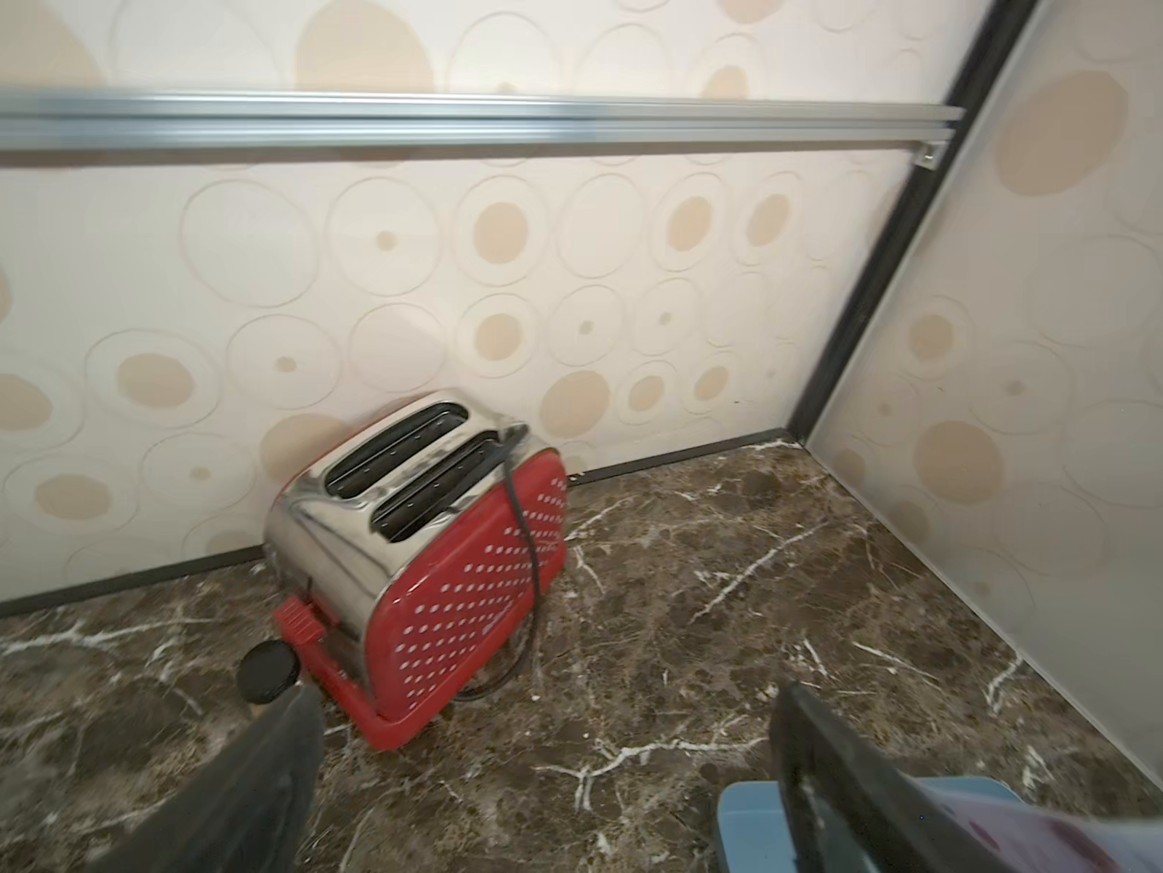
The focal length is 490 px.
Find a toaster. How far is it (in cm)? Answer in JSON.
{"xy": [397, 543], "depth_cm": 36.7}
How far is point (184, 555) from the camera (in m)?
0.581
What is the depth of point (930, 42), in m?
0.522
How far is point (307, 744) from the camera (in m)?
0.089
